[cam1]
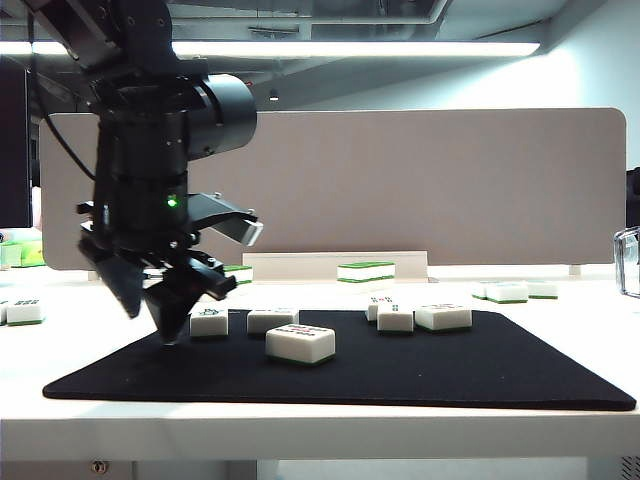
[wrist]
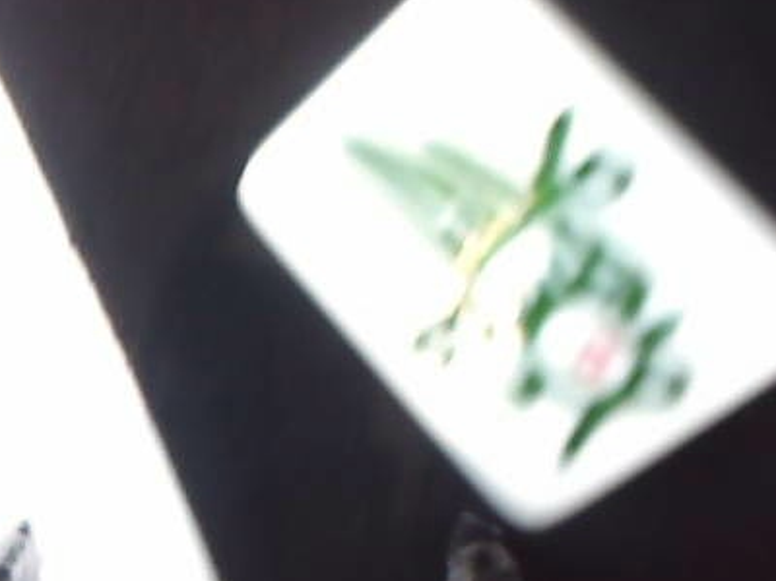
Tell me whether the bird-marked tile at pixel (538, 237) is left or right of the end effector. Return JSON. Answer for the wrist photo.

{"answer": "right"}

